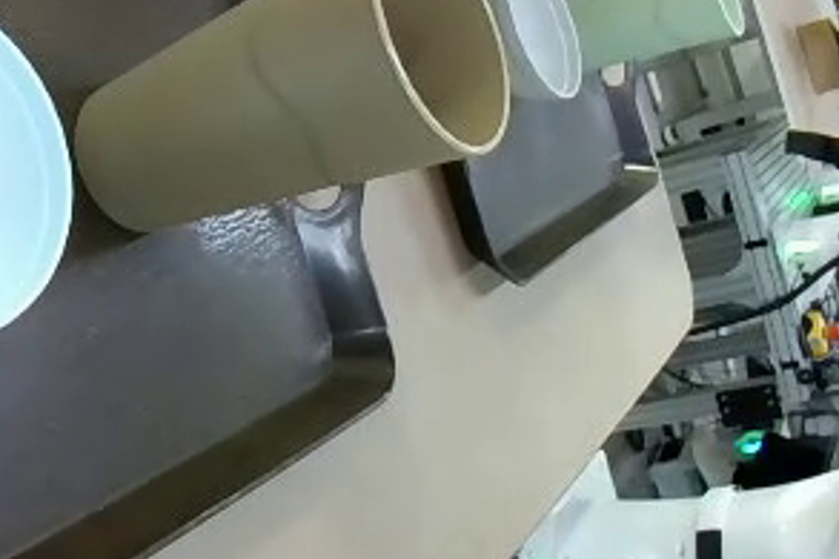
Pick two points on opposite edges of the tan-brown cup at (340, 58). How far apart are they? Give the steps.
Physical size ≈ 16.7 cm
Opposite edges: (78, 123), (490, 21)
Size in the image = √((490 − 78)² + (123 − 21)²) = 424 px
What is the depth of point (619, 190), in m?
0.902
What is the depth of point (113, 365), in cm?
41.4
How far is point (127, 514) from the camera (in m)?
0.395
